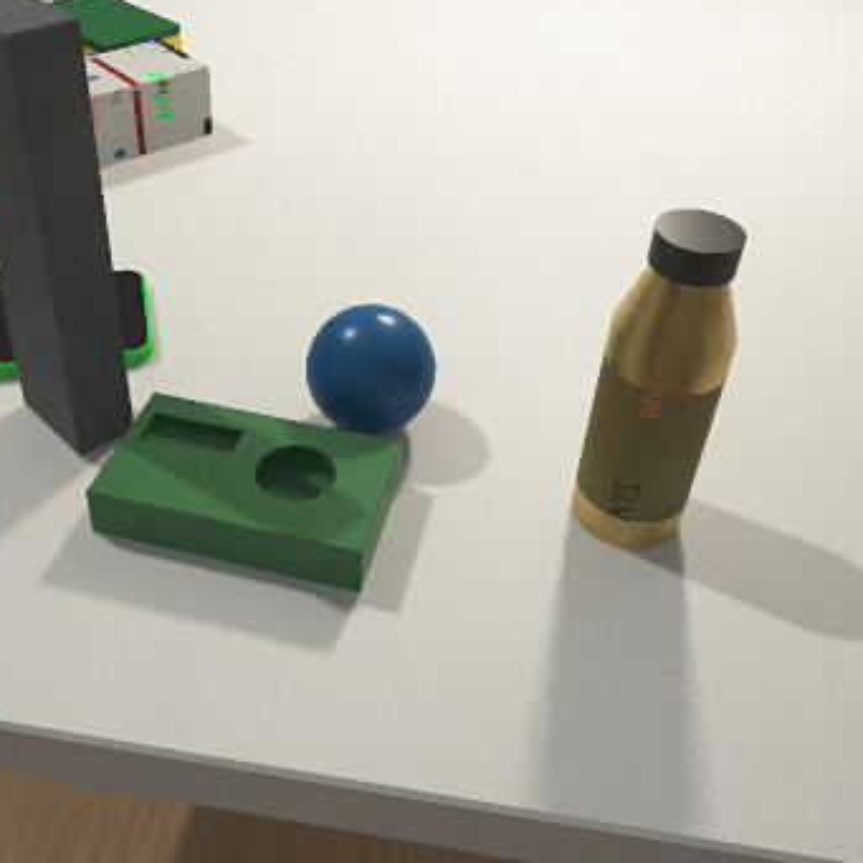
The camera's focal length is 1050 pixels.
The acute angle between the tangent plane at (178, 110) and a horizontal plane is 90°.
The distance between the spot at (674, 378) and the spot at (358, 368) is 12.7 cm.
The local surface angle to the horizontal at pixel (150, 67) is 1°.
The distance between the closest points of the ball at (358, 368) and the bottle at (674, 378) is 6.8 cm.
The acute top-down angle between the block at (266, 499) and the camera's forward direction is 82°.
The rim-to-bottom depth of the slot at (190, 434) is 0.6 cm.
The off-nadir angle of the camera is 50°.
